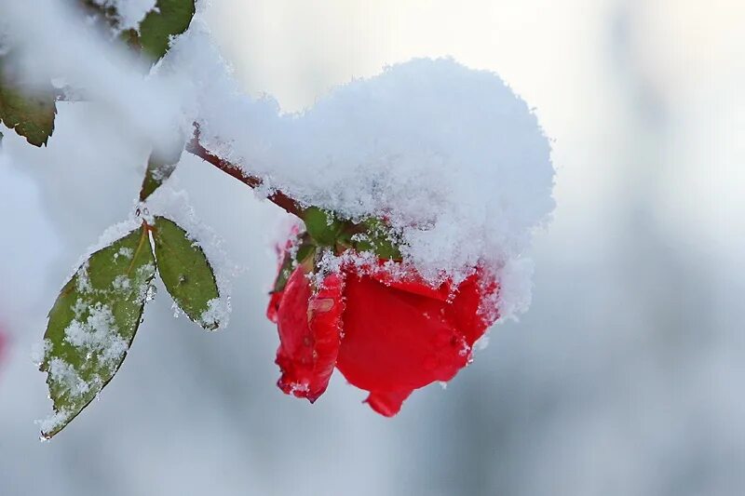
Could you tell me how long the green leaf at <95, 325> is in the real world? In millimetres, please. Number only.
50

